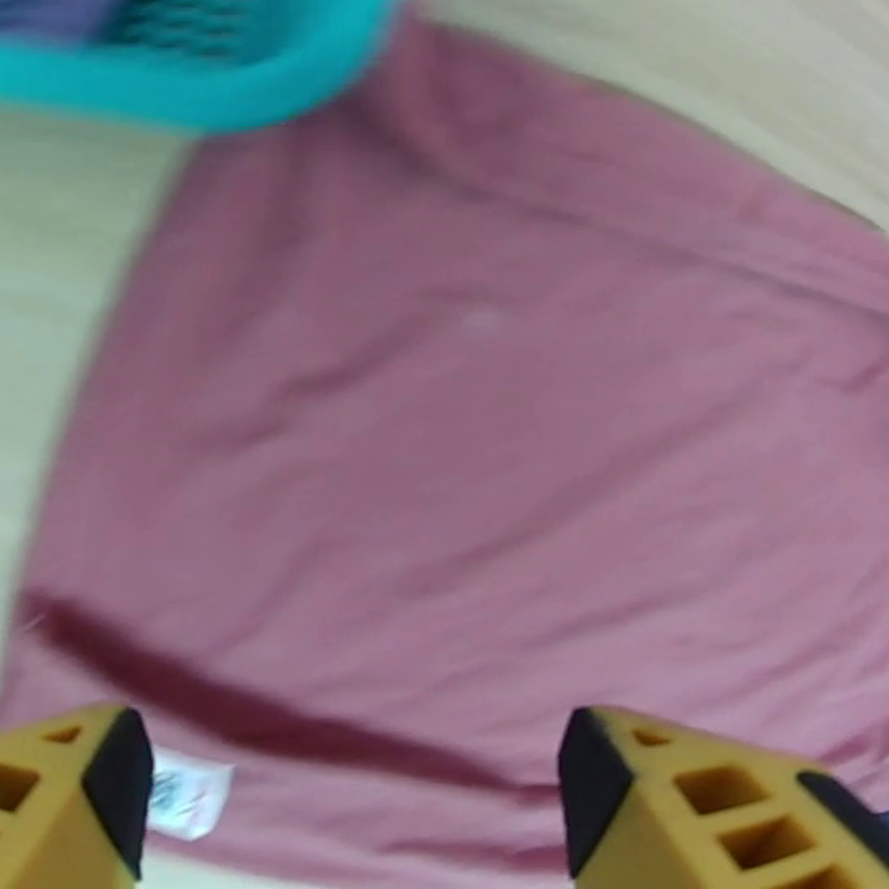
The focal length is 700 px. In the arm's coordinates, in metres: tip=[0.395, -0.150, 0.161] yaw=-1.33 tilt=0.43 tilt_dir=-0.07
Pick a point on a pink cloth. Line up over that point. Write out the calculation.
Pink cloth: pixel (497, 408)
Going straight down, the gripper lands at: (288, 513)
Offset right in the picture ≈ 0.075 m
Offset up in the picture ≈ 0.037 m
Picture right, in the arm's axes = (cos(yaw), sin(yaw)) = (cos(-1.33), sin(-1.33)) = (0.238, -0.971)
Picture up, in the arm's axes = (-sin(yaw), cos(yaw)) = (0.971, 0.238)
Move = offset right * picture right + offset up * picture up = 0.075 * (0.238, -0.971) + 0.037 * (0.971, 0.238) = (0.054, -0.064) m
New position = tip + move = (0.395, -0.150) + (0.054, -0.064) = (0.449, -0.214) m
Distance to move = sqrt(0.054^2 + (-0.064)^2) = 0.084 m
Already lined up (within 0.02 m)? 0.084 >= 0.02, so no
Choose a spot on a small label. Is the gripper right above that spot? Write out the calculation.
Small label: pixel (191, 786)
Going straight down, the gripper lands at: (288, 513)
Offset right in the picture ≈ -0.043 m
Offset up in the picture ≈ -0.119 m
Picture right, in the arm's axes = (cos(yaw), sin(yaw)) = (cos(-1.33), sin(-1.33)) = (0.238, -0.971)
Picture up, in the arm's axes = (-sin(yaw), cos(yaw)) = (0.971, 0.238)
Move = offset right * picture right + offset up * picture up = -0.043 * (0.238, -0.971) + (-0.119) * (0.971, 0.238) = (-0.126, 0.013) m
New position = tip + move = (0.395, -0.150) + (-0.126, 0.013) = (0.269, -0.137) m
Distance to move = sqrt((-0.126)^2 + 0.013^2) = 0.127 m
Lined up (within 0.02 m)? 0.127 >= 0.02, so no
